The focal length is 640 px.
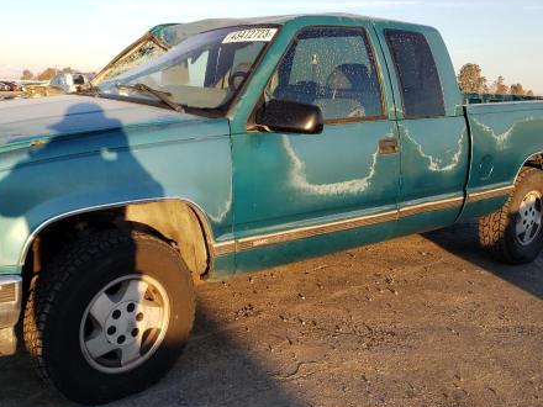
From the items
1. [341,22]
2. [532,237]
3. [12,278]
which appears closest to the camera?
[12,278]

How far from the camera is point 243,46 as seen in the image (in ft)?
12.3

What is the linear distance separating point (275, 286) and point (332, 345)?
1.08m

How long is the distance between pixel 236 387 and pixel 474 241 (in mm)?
3910

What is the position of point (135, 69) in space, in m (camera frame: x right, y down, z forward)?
(-0.92, -0.91, 4.23)

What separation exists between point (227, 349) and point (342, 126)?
4.86 ft

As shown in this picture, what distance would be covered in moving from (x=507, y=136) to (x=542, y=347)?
1.72 meters

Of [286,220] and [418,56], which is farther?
[418,56]

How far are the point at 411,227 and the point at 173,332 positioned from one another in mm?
1940

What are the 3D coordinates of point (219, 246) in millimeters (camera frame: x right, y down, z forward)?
(-279, 225, 3369)

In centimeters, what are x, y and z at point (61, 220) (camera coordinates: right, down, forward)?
(-96, 8, 285)

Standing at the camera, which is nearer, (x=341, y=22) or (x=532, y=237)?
(x=341, y=22)

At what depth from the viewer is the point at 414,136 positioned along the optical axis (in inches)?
167

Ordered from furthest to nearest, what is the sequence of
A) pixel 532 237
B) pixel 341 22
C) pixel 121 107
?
pixel 532 237, pixel 341 22, pixel 121 107

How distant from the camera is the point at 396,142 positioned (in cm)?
412

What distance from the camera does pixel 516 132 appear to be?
199 inches

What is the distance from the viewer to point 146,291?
314 cm

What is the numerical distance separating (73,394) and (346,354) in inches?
61.3

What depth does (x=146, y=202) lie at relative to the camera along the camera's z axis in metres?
3.02

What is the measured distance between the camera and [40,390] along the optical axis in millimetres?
3154

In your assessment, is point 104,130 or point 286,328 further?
point 286,328

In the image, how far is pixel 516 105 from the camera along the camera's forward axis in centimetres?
507

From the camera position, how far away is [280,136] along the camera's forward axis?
3488mm
